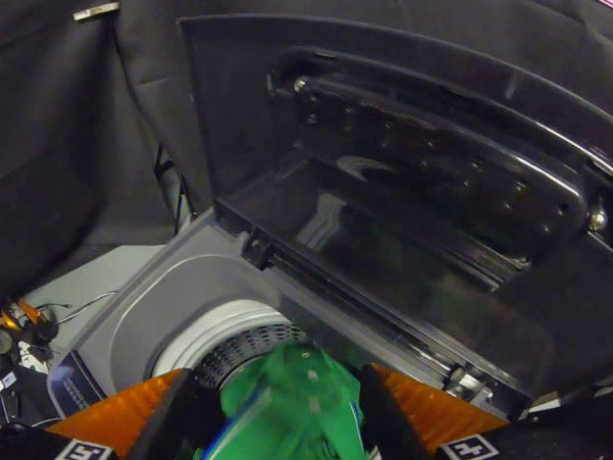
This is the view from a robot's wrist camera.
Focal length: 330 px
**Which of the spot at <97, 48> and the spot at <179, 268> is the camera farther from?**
the spot at <97, 48>

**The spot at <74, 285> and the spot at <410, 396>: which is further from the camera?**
the spot at <74, 285>

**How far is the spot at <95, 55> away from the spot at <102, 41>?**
roughly 1.8 inches

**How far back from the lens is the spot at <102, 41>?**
roughly 22.0 inches

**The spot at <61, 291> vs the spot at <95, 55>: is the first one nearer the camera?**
no

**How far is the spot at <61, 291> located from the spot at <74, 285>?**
roughly 2.6 inches

